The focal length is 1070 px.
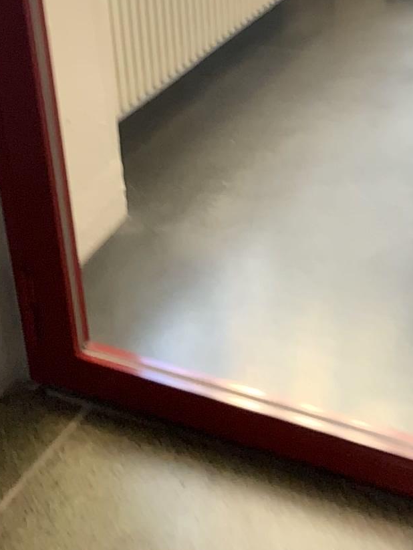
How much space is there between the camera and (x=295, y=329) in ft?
7.96

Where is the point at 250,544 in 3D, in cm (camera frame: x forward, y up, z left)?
(192, -47, -8)

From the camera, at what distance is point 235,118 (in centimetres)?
338

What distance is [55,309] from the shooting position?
2168mm

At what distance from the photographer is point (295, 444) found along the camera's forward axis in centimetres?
203

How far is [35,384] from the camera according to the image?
2284 mm

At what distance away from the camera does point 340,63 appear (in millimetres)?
3692

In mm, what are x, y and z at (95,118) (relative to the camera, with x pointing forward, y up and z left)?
(2654, 389, 278)

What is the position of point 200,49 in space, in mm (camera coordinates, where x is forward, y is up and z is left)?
(3399, 727, 20)

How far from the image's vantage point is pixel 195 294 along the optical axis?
2560mm

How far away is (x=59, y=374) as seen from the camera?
225cm

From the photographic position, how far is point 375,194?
2.92m
